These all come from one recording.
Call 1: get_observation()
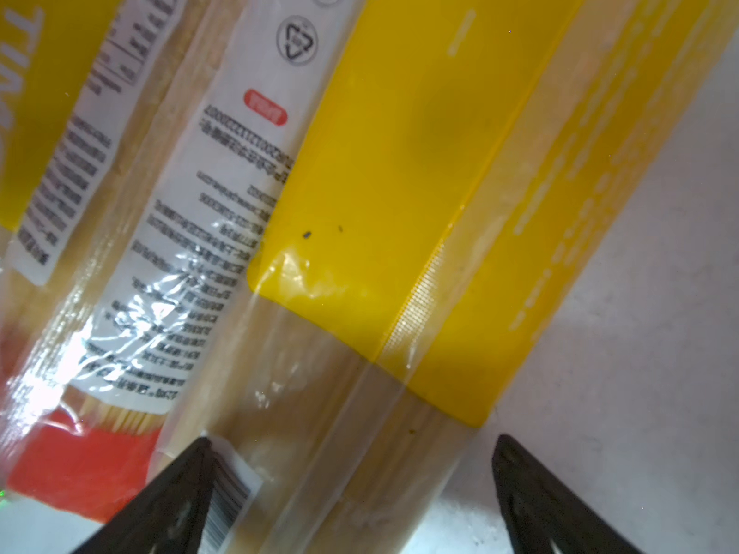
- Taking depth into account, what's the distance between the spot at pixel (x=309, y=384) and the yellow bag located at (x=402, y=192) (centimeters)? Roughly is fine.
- They're about 5 cm apart.
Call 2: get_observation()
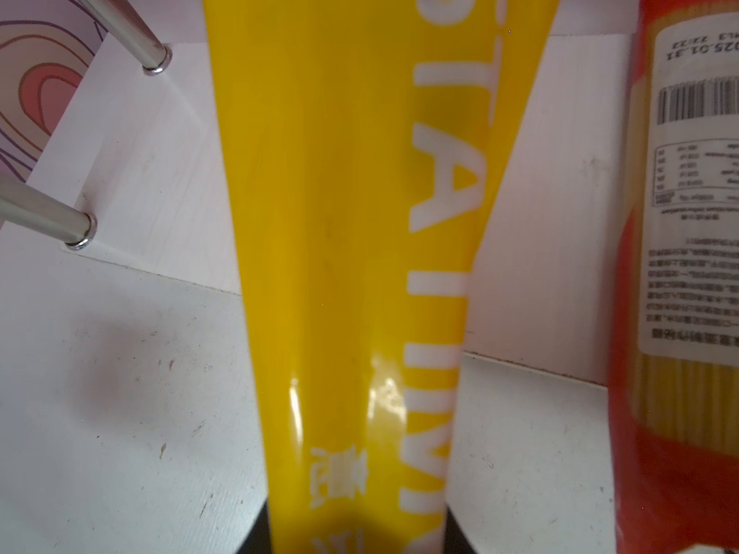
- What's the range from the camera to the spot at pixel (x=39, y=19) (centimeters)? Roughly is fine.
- 38 cm from the camera.
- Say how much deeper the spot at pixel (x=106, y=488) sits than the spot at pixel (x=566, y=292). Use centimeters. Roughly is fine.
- About 8 cm further away.
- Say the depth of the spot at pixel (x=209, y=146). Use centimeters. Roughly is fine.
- Around 23 cm.
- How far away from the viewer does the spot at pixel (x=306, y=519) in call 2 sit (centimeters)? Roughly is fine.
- 6 cm.
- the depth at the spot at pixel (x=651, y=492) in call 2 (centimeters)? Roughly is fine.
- Somewhere near 12 cm.
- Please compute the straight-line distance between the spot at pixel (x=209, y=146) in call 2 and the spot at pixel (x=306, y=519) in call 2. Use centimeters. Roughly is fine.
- They're about 25 cm apart.
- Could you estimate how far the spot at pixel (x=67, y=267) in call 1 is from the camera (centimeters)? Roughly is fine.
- Around 9 cm.
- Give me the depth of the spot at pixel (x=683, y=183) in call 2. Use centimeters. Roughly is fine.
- That's 15 cm.
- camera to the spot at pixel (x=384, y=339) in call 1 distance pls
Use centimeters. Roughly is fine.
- Around 8 cm.
